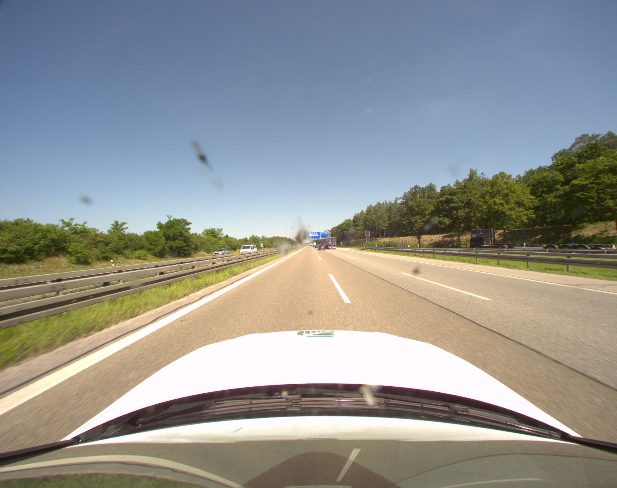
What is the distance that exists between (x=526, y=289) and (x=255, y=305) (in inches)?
326

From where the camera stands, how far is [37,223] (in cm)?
2770

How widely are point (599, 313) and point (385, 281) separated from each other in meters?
5.33

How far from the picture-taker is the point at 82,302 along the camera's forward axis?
451 centimetres

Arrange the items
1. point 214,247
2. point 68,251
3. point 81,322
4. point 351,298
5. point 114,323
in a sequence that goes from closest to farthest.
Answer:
1. point 81,322
2. point 114,323
3. point 351,298
4. point 68,251
5. point 214,247

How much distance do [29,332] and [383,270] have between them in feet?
40.6

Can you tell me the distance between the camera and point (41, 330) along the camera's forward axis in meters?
3.64

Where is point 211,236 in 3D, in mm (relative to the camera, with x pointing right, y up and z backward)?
(-34446, 2111, -78197)

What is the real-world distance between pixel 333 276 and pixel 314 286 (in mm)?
2701

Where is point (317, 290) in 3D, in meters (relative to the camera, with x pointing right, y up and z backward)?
(0.14, -1.56, -7.64)

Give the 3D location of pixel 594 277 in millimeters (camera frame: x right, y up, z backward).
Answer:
(11393, -1366, -9324)

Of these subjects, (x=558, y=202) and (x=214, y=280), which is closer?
(x=214, y=280)

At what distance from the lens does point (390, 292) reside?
23.1ft

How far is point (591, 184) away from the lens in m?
28.4

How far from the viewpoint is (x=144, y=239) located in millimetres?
46982

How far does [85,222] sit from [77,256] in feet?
25.7

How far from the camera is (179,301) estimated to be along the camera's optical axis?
6.39 meters

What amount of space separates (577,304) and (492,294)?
5.23 ft

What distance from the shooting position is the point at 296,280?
9.81 m

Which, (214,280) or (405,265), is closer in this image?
(214,280)

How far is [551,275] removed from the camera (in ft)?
32.6

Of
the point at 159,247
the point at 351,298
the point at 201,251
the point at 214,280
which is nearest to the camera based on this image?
the point at 351,298

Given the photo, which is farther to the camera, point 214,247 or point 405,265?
point 214,247
